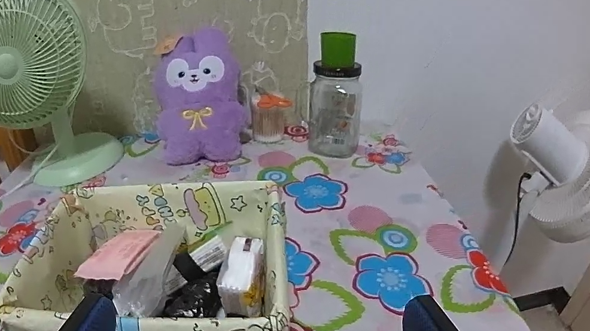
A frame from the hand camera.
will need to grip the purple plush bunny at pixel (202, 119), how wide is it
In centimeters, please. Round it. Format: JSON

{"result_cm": 12}

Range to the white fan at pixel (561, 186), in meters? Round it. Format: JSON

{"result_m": 0.54}

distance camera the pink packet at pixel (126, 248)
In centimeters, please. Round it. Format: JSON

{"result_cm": 28}

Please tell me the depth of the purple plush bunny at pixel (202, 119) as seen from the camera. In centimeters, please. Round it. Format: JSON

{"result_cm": 53}

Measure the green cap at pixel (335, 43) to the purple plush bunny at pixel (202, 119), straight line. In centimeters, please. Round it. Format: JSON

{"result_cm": 22}

